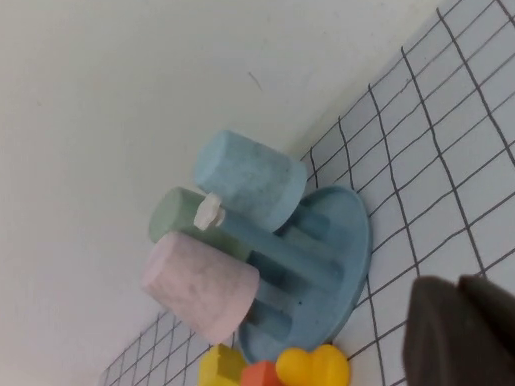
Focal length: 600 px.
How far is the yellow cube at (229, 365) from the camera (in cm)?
52.2
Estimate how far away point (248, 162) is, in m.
0.458
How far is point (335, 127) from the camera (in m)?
0.591
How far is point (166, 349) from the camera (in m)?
0.703
